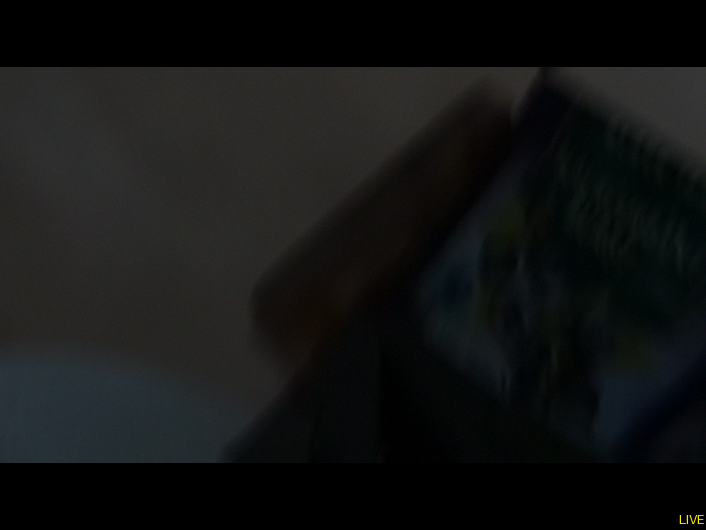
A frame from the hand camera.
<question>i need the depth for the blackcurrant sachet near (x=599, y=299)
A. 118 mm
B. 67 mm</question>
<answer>A. 118 mm</answer>
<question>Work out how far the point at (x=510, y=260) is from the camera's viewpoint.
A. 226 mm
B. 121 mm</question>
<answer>B. 121 mm</answer>
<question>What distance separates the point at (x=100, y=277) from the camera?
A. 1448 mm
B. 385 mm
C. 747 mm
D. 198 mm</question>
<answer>D. 198 mm</answer>
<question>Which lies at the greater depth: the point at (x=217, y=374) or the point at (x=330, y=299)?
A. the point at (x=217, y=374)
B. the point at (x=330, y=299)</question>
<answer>A. the point at (x=217, y=374)</answer>
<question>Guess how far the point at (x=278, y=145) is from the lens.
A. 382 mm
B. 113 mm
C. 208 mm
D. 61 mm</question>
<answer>C. 208 mm</answer>
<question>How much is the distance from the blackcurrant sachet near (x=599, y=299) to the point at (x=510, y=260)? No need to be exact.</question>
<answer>17 mm</answer>
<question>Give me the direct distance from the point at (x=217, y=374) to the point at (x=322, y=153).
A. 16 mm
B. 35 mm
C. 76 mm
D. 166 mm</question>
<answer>C. 76 mm</answer>
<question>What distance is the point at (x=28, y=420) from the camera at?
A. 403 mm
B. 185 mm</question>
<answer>B. 185 mm</answer>
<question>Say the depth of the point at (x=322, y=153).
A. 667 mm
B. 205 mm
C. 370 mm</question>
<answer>B. 205 mm</answer>
